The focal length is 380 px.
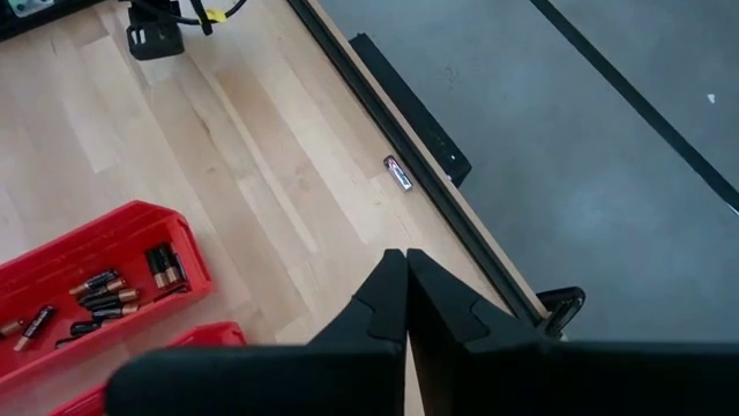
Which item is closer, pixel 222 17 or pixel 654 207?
pixel 222 17

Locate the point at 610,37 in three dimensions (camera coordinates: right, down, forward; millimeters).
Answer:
(1079, -746, 1653)

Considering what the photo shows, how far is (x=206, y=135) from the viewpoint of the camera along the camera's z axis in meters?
0.485

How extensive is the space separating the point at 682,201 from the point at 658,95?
0.473m

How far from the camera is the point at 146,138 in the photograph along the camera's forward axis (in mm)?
480

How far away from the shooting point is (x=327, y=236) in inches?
17.86

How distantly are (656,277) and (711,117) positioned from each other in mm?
767

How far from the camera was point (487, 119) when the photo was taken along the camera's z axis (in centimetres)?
150.5

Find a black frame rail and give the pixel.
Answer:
(416, 116)

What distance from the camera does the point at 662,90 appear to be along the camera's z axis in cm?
157.7

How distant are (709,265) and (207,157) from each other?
1720 mm

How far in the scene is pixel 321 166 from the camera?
47.9cm

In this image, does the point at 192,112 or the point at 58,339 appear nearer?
the point at 58,339

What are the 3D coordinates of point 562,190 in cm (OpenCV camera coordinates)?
(74.5, -5.9, 142.6)

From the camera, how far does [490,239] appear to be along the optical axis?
447 millimetres

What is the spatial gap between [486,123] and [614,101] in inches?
22.39

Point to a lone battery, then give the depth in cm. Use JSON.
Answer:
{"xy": [398, 173], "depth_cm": 47.6}

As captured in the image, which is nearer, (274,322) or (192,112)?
(274,322)

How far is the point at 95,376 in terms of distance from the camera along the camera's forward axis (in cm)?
39.8
